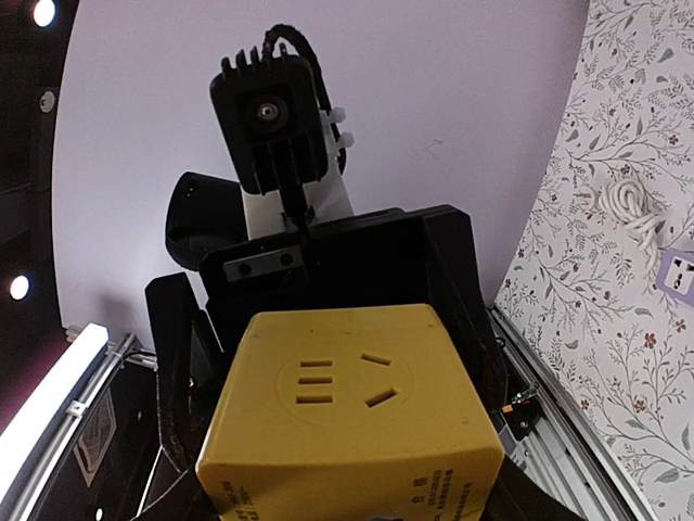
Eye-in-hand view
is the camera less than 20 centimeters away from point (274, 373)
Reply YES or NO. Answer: YES
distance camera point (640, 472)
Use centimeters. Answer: 27.7
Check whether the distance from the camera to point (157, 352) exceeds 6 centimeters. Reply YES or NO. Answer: YES
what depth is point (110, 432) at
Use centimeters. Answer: 331.5
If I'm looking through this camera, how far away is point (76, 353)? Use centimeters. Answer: 54.3
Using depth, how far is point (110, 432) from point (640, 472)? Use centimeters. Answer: 465.8
